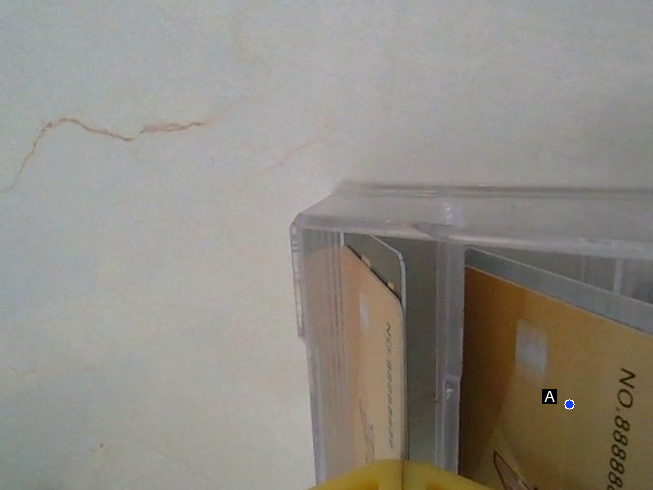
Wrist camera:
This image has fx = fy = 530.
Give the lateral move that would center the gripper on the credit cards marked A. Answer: 28 mm to the right
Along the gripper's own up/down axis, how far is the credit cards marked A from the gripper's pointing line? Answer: 16 mm up
